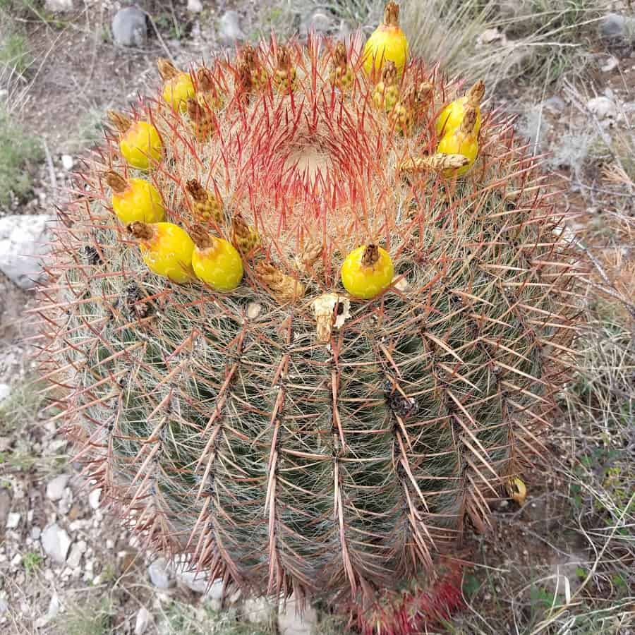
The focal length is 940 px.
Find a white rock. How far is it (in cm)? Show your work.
Position in the image: (56, 542)
Edge pixels: (50, 525), (62, 564)
Span in the image = √((62 − 50)² + (564 − 525)²) = 41 px
Physical span ≈ 4.2 cm
Depth = focal length × physical span ÷ span in the image = 940 × 4.2 ÷ 41 = 96.3 cm
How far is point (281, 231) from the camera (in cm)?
58.8
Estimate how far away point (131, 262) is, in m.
0.62
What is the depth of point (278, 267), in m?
0.58
